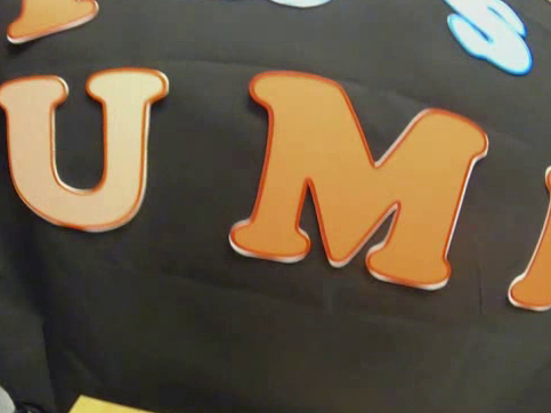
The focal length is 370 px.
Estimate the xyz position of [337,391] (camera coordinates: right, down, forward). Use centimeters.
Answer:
(13.5, 36.4, 58.2)

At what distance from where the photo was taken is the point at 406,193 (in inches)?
20.71

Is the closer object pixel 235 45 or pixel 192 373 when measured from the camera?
pixel 235 45

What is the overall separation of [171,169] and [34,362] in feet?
2.504

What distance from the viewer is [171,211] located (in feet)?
1.887

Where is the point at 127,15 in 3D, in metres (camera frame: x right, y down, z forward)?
(-0.207, -0.389, 0.514)

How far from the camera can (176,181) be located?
1.849 ft

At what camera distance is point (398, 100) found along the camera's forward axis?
0.512 metres

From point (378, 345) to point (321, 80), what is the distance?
46.8 centimetres

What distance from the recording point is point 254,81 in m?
0.521

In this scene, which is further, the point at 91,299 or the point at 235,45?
the point at 91,299

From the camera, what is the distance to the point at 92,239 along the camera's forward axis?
607 mm

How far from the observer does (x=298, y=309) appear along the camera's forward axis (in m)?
0.568

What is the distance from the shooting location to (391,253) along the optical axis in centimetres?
53.8

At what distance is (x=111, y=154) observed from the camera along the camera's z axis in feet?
1.847

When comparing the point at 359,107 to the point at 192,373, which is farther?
the point at 192,373

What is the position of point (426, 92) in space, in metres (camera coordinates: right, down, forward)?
(0.242, -0.205, 0.505)

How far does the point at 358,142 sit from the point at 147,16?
39.8cm

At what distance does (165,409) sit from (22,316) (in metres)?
0.484

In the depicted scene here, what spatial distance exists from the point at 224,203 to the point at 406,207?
0.917ft
